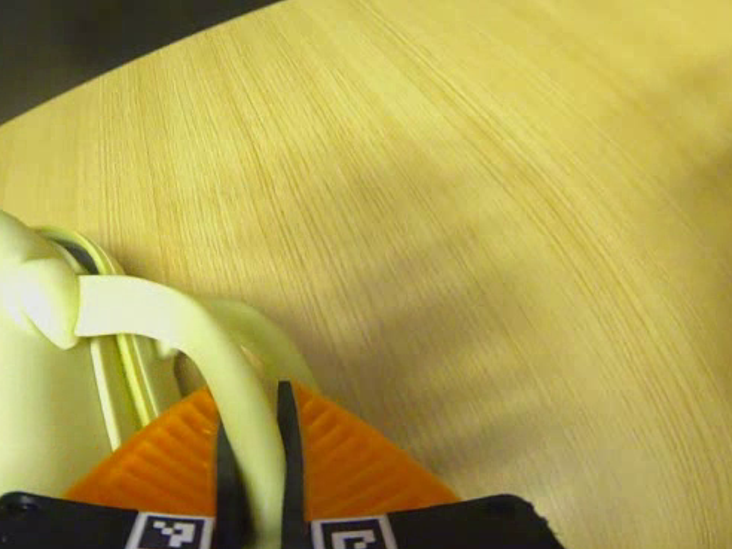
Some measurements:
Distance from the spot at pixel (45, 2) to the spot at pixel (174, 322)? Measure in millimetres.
About 336 mm
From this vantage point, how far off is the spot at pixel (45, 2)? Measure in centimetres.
About 25 cm
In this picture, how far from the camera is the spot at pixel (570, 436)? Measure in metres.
About 0.23 m
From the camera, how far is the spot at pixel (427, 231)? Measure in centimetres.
About 29 cm
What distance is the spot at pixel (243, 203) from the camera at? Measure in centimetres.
About 32 cm
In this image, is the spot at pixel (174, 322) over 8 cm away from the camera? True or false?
True
